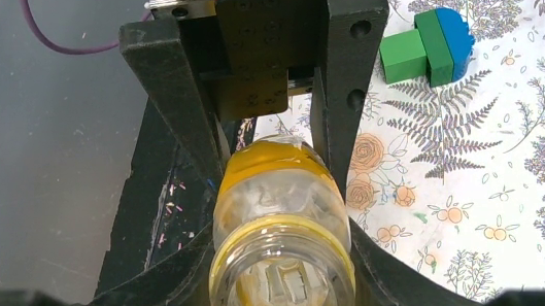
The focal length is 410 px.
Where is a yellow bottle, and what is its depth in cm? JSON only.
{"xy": [281, 274], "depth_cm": 10.3}
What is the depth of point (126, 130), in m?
0.476
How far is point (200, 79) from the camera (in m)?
0.170
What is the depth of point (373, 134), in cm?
38.4
